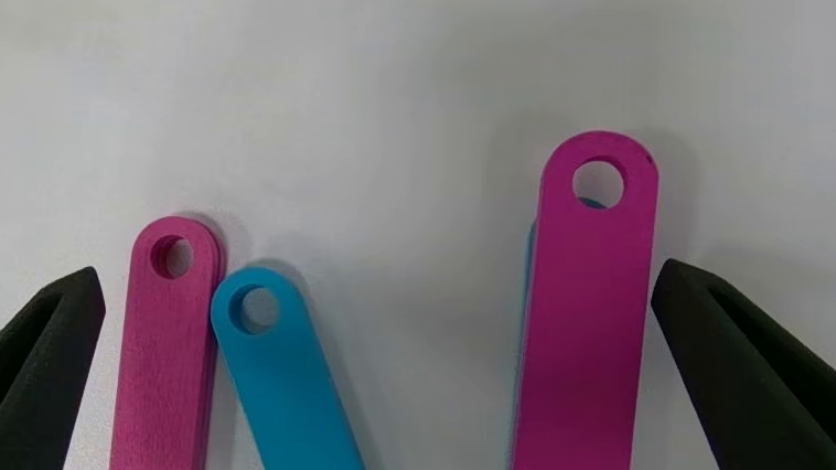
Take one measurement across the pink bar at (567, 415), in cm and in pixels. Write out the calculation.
Physical size: about 2.0 cm
Edges: (516, 410), (633, 423)
Size in the image = sqrt((633 - 516)^2 + (423 - 410)^2) = 118 px
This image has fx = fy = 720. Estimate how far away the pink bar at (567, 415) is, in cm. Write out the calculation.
Distance = focal length * physical size / size in the image = 720 * 2.0 / 118 = 12.2 cm
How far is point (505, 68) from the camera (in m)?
0.144
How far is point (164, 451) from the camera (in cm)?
14.4
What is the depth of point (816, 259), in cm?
13.2
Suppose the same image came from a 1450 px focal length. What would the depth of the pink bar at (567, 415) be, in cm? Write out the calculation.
Distance = focal length * physical size / size in the image = 1450 * 2.0 / 118 = 24.6 cm
